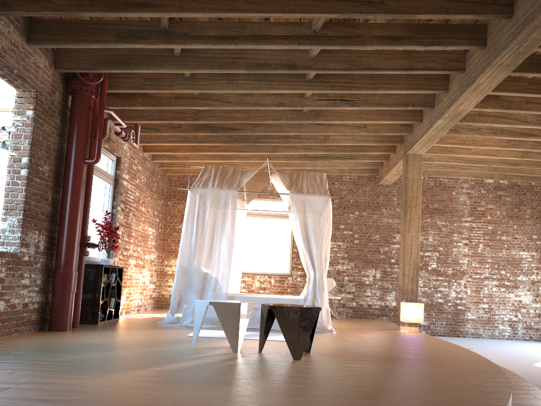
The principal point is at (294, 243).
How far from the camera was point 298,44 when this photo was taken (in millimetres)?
5009

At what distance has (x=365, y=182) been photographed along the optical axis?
1093 cm

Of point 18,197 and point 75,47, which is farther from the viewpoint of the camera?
point 75,47

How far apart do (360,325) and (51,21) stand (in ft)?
21.7

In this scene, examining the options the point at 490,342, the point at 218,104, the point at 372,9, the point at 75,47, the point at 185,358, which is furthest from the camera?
the point at 490,342

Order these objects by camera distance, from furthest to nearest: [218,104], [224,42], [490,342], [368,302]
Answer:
[368,302], [490,342], [218,104], [224,42]

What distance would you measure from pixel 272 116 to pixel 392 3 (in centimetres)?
317

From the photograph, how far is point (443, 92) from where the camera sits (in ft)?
20.6

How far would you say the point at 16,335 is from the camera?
16.3 ft

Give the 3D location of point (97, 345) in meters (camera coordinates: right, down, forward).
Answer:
(-1.91, 1.00, 4.56)

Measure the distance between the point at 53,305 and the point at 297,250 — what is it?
599cm

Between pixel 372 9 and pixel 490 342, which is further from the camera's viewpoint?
pixel 490 342

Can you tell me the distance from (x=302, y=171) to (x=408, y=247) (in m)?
2.28

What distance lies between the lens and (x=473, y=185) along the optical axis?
432 inches

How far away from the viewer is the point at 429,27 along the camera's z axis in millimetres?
5059

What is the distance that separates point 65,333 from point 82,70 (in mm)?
3108

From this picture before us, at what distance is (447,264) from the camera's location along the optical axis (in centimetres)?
1080

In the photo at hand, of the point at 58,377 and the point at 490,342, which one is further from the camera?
the point at 490,342

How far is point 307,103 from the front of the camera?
6767 millimetres

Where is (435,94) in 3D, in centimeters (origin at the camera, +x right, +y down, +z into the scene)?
(206, -218, 682)

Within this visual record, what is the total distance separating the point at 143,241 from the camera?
30.7 ft

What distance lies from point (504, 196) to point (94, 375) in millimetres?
10211

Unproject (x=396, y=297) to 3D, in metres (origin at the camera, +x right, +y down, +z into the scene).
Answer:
(2.37, 1.25, 10.70)
